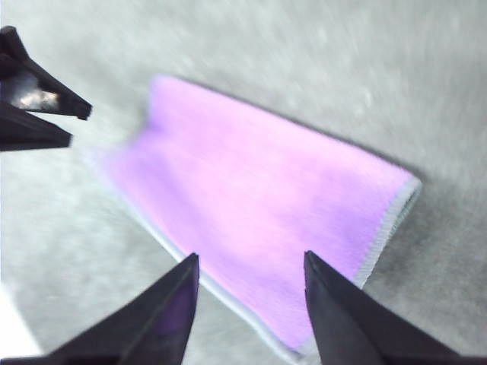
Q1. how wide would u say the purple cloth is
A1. 12.6 centimeters

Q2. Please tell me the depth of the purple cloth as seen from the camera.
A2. 24.9 centimeters

